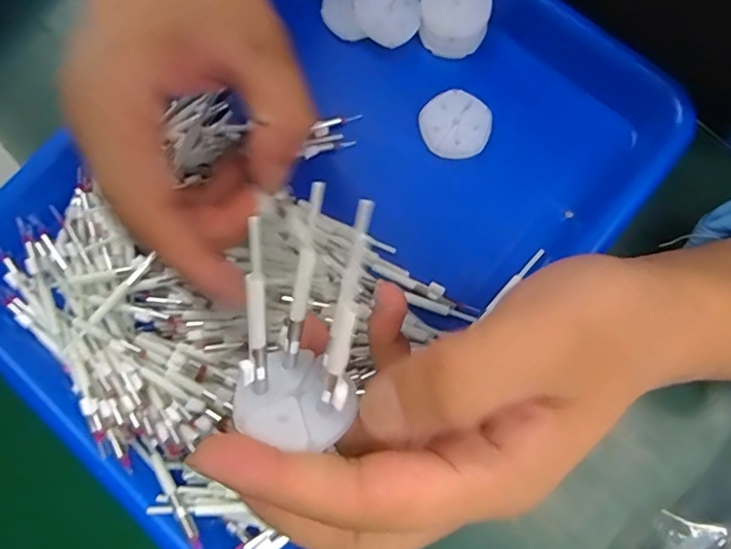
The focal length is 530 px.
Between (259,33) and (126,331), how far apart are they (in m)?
0.16

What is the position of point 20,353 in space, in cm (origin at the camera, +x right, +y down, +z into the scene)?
(-17.1, 3.9, 26.2)

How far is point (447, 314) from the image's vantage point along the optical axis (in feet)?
0.88

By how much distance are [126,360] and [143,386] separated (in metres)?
0.02

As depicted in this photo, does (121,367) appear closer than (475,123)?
Yes

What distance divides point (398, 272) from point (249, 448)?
143mm

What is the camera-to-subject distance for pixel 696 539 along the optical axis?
23.6cm

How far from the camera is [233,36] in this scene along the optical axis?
0.18m

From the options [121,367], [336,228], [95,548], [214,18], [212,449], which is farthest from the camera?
[95,548]

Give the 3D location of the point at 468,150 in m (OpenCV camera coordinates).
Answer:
(0.056, -0.067, 0.286)

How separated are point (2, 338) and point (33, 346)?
14 millimetres

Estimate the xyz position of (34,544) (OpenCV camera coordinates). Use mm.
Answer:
(-439, 356, 699)

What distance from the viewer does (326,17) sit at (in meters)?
0.30

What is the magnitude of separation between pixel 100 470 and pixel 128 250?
0.350ft

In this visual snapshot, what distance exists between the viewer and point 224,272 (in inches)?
7.60

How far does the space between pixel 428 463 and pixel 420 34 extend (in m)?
0.24

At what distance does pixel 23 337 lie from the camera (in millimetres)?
269

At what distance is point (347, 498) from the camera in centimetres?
14.3

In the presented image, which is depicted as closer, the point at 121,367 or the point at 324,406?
the point at 324,406

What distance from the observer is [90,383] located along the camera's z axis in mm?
247

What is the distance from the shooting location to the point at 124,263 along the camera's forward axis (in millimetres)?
273

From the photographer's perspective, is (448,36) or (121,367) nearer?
(121,367)

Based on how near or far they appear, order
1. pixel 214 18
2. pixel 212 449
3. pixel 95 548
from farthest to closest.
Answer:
pixel 95 548
pixel 214 18
pixel 212 449
